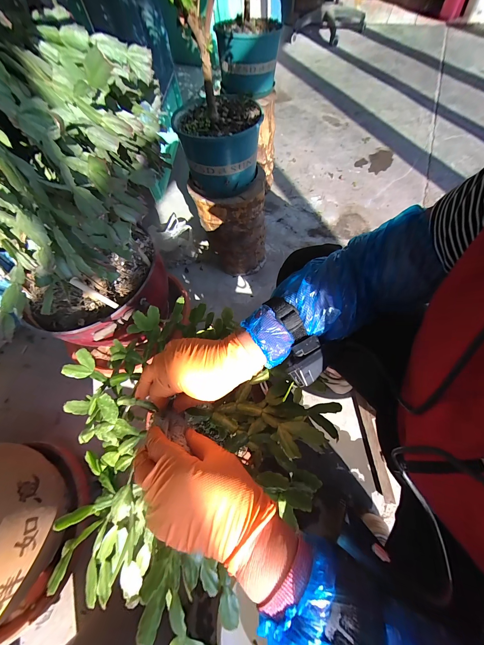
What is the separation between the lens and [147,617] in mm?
217

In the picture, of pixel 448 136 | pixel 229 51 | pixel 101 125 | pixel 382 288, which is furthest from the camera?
pixel 448 136

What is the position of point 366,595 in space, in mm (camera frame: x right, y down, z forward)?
(94, 206, 182)

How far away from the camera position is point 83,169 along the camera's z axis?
0.274 m

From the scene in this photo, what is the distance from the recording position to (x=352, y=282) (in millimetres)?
279

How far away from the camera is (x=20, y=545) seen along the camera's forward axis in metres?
0.394

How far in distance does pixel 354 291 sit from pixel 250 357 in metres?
0.144

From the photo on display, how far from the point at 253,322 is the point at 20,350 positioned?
0.897 metres

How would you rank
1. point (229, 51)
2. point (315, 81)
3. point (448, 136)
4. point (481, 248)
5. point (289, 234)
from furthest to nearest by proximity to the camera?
point (315, 81) > point (448, 136) > point (289, 234) > point (229, 51) > point (481, 248)

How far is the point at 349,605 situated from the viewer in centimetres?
17.1

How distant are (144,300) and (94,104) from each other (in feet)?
1.067

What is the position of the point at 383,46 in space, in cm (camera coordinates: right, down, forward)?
(103.2, -201.9, 176.1)

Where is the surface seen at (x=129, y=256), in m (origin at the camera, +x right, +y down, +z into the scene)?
(-0.187, -0.109, 0.399)

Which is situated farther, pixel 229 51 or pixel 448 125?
pixel 448 125

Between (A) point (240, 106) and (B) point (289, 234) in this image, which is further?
(B) point (289, 234)

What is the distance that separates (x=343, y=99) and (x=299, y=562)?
6.848 ft

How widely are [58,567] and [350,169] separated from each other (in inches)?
60.13

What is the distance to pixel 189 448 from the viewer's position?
268 millimetres

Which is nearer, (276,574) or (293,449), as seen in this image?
(276,574)

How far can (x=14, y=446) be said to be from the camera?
0.513 m

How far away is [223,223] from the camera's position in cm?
68.1

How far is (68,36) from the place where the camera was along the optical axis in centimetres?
29.7

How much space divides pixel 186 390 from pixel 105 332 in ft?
1.010
